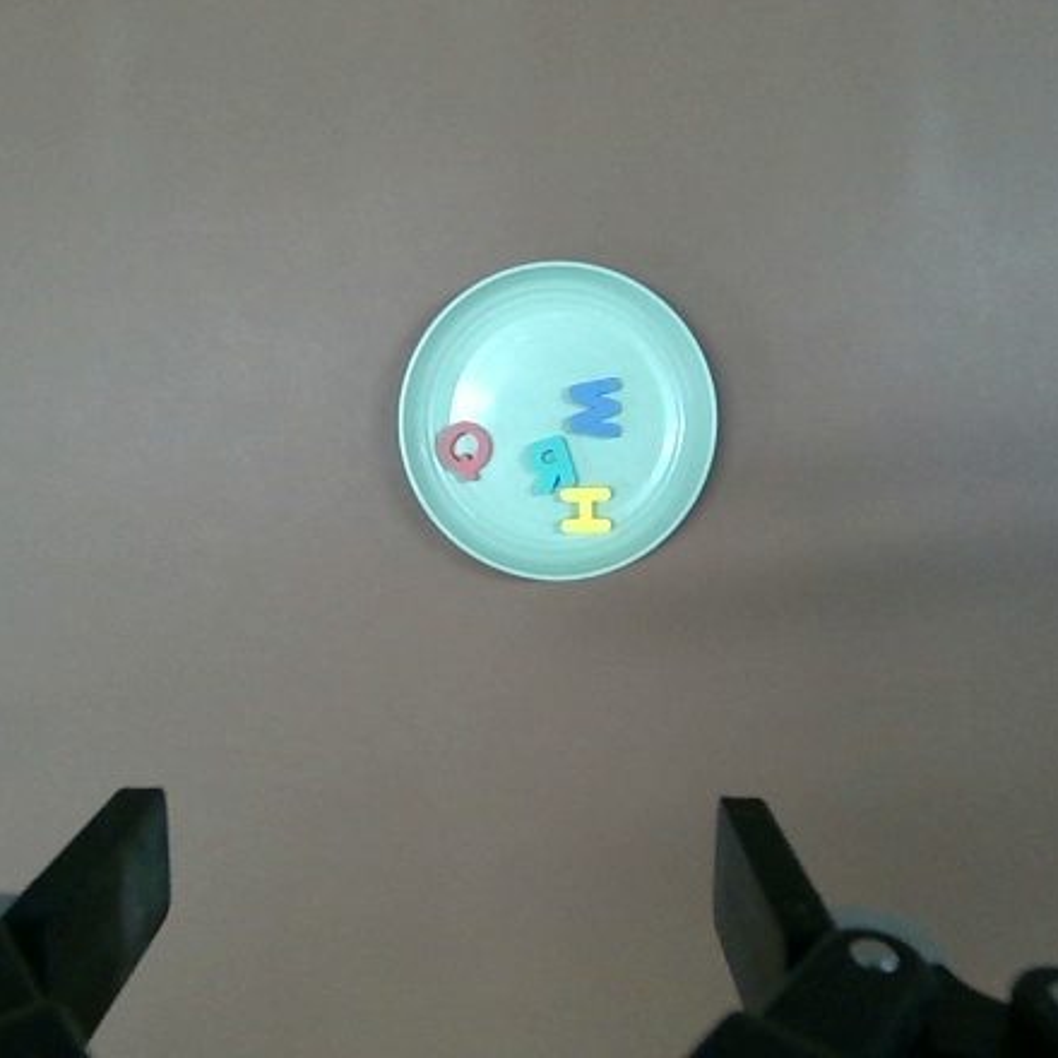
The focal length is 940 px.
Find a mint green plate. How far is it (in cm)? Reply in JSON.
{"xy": [535, 330], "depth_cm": 60.0}
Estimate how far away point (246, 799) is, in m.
0.64
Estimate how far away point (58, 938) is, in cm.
11.6
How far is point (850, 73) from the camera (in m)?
0.59
